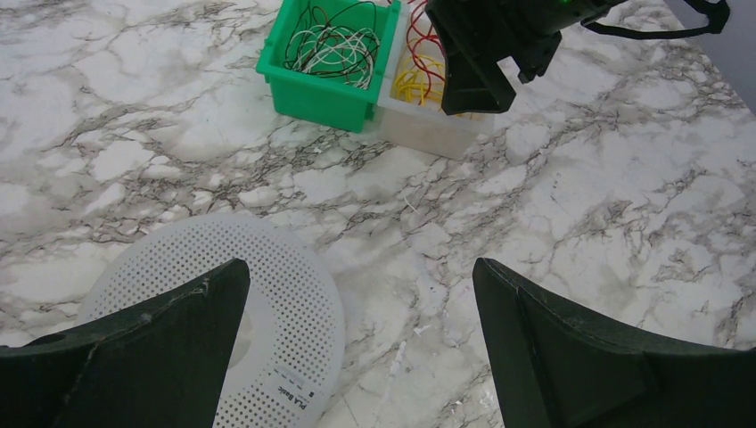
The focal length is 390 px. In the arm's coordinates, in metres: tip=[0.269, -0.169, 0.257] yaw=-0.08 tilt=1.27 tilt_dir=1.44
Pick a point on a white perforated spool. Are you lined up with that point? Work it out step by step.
White perforated spool: pixel (282, 376)
Spot straight below the gripper: (334, 325)
Offset right in the picture ≈ -0.038 m
Offset up in the picture ≈ -0.038 m
Picture right, in the arm's axes = (cos(yaw), sin(yaw)) = (cos(-0.08), sin(-0.08)) = (0.997, -0.080)
Picture up, in the arm's axes = (-sin(yaw), cos(yaw)) = (0.080, 0.997)
Move = offset right * picture right + offset up * picture up = -0.038 * (0.997, -0.080) + (-0.038) * (0.080, 0.997) = (-0.041, -0.035) m
New position = tip + move = (0.269, -0.169) + (-0.041, -0.035) = (0.228, -0.204) m
Length of the move = sqrt((-0.041)^2 + (-0.035)^2) = 0.054 m
Lined up (within 0.02 m)? 0.054 >= 0.02, so no
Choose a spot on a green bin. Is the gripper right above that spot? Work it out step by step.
Green bin: pixel (313, 98)
Spot straight below the gripper: (334, 325)
Offset right in the picture ≈ -0.031 m
Offset up in the picture ≈ 0.231 m
Picture right, in the arm's axes = (cos(yaw), sin(yaw)) = (cos(-0.08), sin(-0.08)) = (0.997, -0.080)
Picture up, in the arm's axes = (-sin(yaw), cos(yaw)) = (0.080, 0.997)
Move = offset right * picture right + offset up * picture up = -0.031 * (0.997, -0.080) + 0.231 * (0.080, 0.997) = (-0.012, 0.233) m
New position = tip + move = (0.269, -0.169) + (-0.012, 0.233) = (0.257, 0.064) m
Length of the move = sqrt((-0.012)^2 + 0.233^2) = 0.233 m
Lined up (within 0.02 m)? 0.233 >= 0.02, so no
